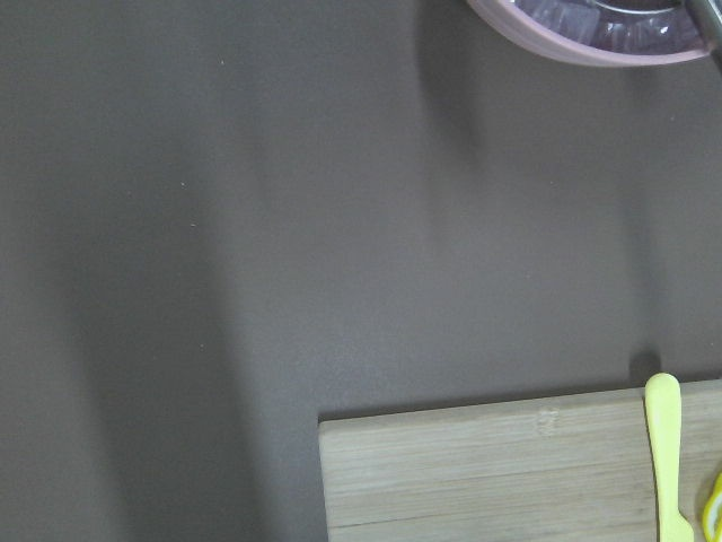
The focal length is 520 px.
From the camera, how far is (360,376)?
33.4cm

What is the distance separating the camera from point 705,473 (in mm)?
346

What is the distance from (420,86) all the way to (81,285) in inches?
9.33

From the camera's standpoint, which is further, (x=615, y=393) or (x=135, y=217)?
(x=615, y=393)

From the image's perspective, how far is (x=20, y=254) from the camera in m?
0.312

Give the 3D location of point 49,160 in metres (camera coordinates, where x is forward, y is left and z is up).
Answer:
(0.306, 0.184, 0.064)

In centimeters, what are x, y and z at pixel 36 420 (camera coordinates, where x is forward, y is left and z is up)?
(32.6, 20.4, -9.5)

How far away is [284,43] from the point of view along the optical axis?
305 mm

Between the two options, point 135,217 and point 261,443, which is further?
point 261,443

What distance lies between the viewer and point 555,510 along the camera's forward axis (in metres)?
0.342

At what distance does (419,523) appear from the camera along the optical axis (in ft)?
1.109

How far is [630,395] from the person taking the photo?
0.338m

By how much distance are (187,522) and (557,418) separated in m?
0.249

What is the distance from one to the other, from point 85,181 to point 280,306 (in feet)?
0.449

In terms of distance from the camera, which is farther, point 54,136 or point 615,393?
point 615,393

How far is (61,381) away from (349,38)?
0.272m

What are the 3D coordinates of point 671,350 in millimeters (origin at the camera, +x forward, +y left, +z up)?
(343, -204, -54)

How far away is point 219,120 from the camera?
30.8 centimetres

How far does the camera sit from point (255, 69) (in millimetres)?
306

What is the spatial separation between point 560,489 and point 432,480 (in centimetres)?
8.5
